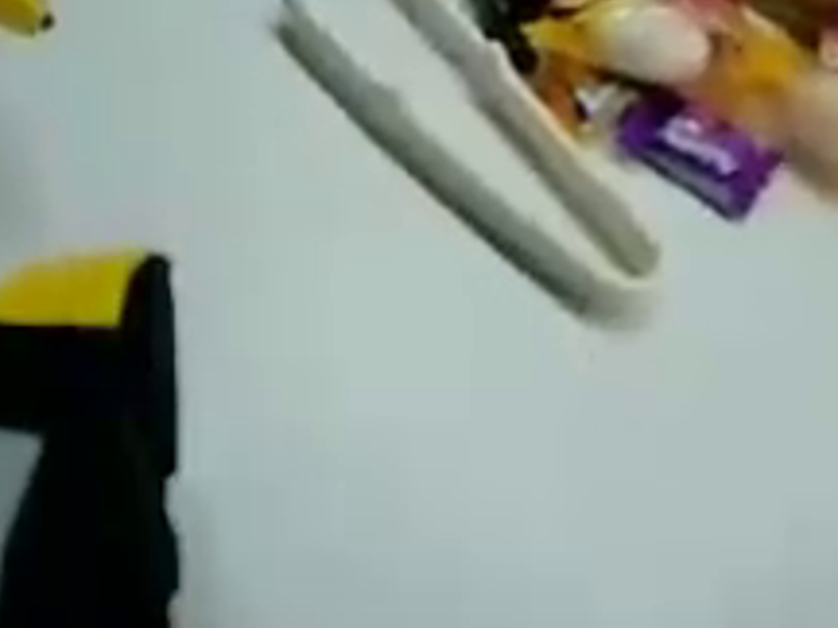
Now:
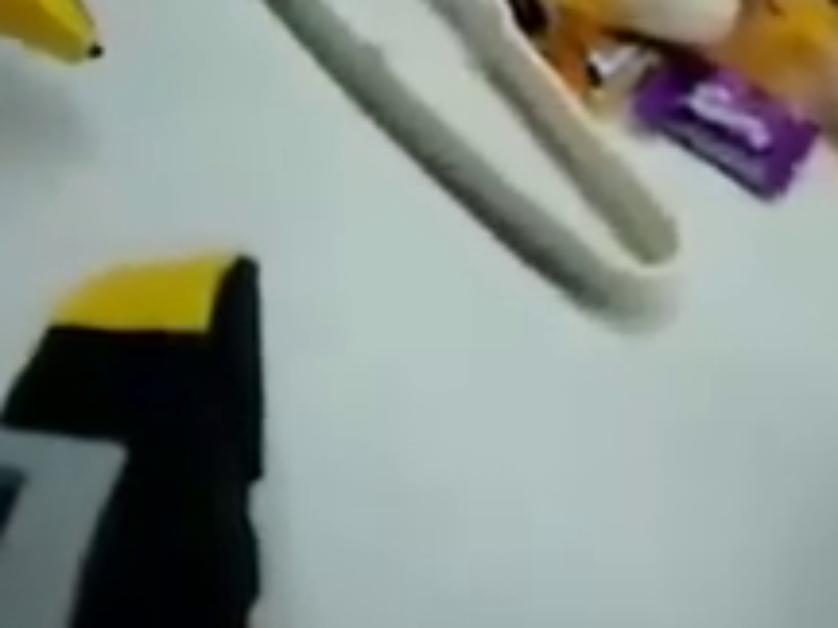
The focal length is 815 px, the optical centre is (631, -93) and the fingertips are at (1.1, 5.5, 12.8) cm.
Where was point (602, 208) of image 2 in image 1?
[589, 228]
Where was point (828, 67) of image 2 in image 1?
[788, 101]
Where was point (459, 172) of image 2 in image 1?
[464, 197]
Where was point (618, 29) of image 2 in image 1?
[601, 69]
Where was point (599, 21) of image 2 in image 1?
[584, 62]
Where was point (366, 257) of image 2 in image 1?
[376, 274]
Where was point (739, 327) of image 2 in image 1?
[710, 337]
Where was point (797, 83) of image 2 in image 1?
[760, 116]
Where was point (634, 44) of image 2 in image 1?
[615, 83]
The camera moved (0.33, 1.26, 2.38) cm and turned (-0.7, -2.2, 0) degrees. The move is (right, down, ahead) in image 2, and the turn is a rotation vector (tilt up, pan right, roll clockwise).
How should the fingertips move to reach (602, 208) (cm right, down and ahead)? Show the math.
In image 1: (589, 228)
Lens distortion: too large to triangulate
Estimated depth: about 16.8 cm
Right of the camera: about -0.6 cm
Down from the camera: about 6.5 cm
From the fingertips = (right, down, depth) - fingertips = (-0.6, 6.5, 16.8) - (1.1, 5.5, 12.8) = (-1.7, 1.0, 4.0) cm
If I closed now, would that point be between the fingertips? no
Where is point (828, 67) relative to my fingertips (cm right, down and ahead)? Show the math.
In image 1: (788, 101)
Lens distortion: too large to triangulate
Estimated depth: about 19.5 cm
Right of the camera: about 4.9 cm
Down from the camera: about 4.0 cm
From the fingertips = (right, down, depth) - fingertips = (4.9, 4.0, 19.5) - (1.1, 5.5, 12.8) = (3.8, -1.5, 6.7) cm
If I closed now, would that point be between the fingertips? no
